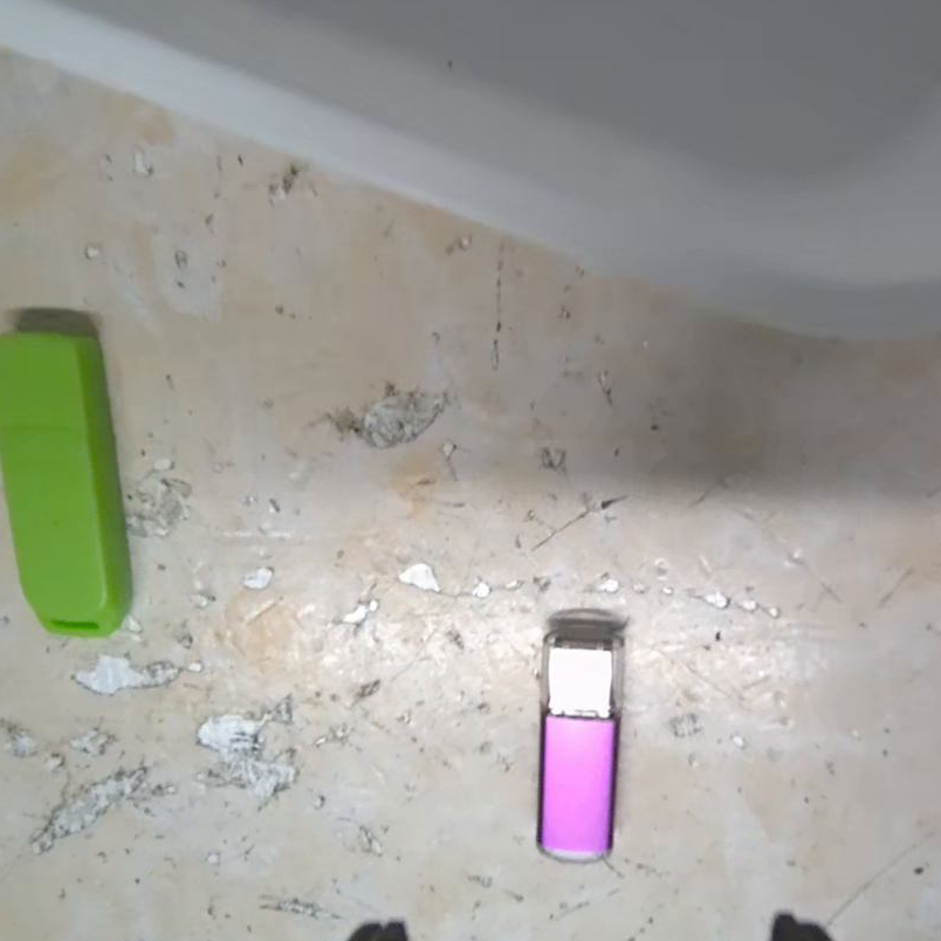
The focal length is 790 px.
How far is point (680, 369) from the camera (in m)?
0.149
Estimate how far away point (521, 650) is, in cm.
16.8
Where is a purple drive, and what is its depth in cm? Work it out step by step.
Position in the image: (579, 637)
Edge pixels: (576, 859), (583, 612)
Apparent size = √((583 - 576)² + (859 - 612)²) = 247 px
Physical size ≈ 5.1 cm
Depth = focal length × physical size / apparent size = 790 × 5.1 / 247 = 16.3 cm
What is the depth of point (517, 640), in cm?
16.8
